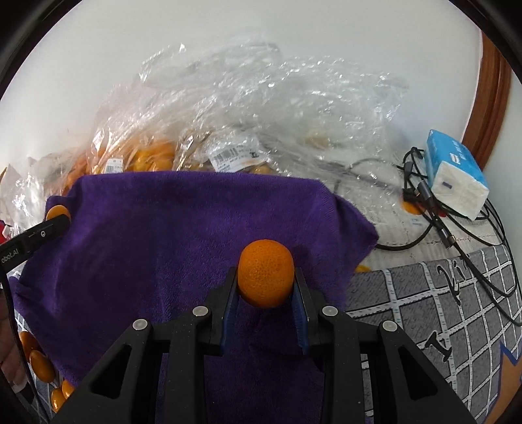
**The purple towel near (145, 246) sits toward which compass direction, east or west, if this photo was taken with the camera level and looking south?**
East

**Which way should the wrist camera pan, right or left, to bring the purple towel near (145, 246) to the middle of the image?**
Left

